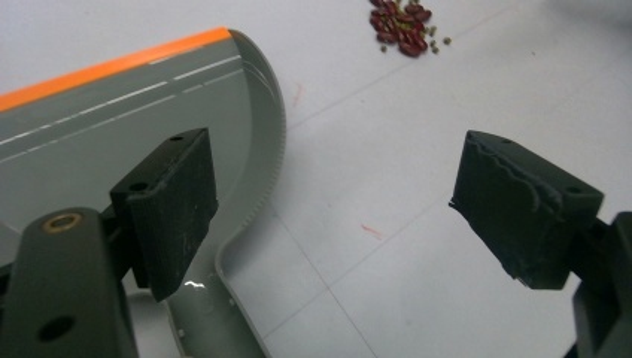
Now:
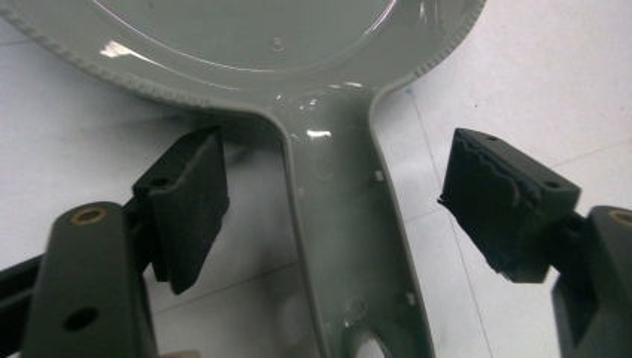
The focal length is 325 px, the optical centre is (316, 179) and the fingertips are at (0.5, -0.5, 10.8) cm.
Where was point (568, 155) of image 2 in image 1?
[407, 219]
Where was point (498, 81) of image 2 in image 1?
[341, 181]
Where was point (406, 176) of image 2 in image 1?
[290, 278]
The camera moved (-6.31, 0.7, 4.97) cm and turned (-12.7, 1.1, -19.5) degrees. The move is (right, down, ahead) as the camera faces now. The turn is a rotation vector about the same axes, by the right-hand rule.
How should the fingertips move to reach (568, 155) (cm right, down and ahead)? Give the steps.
Same point in image 1: (407, 219)
Lens distortion: small
Corrected for the turn = (407, 219) rotated by (12.7, -1.1, 19.5) degrees = (393, 175)
Shift in x = 393 - 568 = -175 px
Pixels from centre = 393 - 316 = 77 px
Depth = (focal length * move right - pixels from centre * move ahead) / shift = (325 * (-6.31) - 77 * 4.97) / (-175) = (-2050.75 - 382.69) / (-175) = -2433.44 / (-175) = 13.9 cm
Right of the camera = (x - centre x) * depth / focal length = (568 - 316) * 13.9 / 325 = 10.8 cm
Down from the camera = (y - centre y) * depth / focal length = (155 - 179) * 13.9 / 325 = -1.0 cm
From the fingertips = (right, down, depth) - fingertips = (10.8, -1.0, 13.9) - (0.5, -0.5, 10.8) = (10.3, -0.5, 3.1) cm
Is that point where the fingertips would close? no
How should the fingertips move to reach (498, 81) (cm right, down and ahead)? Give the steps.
Same point in image 1: (341, 181)
Lens distortion: small
Corrected for the turn = (341, 181) rotated by (12.7, -1.1, 19.5) degrees = (345, 117)
Shift in x = 345 - 498 = -153 px
Pixels from centre = 345 - 316 = 29 px
Depth = (focal length * move right - pixels from centre * move ahead) / shift = (325 * (-6.31) - 29 * 4.97) / (-153) = (-2050.75 - 144.13) / (-153) = -2194.88 / (-153) = 14.3 cm
Right of the camera = (x - centre x) * depth / focal length = (498 - 316) * 14.3 / 325 = 8.0 cm
Down from the camera = (y - centre y) * depth / focal length = (81 - 179) * 14.3 / 325 = -4.3 cm
From the fingertips = (right, down, depth) - fingertips = (8.0, -4.3, 14.3) - (0.5, -0.5, 10.8) = (7.5, -3.8, 3.5) cm
Is that point where the fingertips would close? no
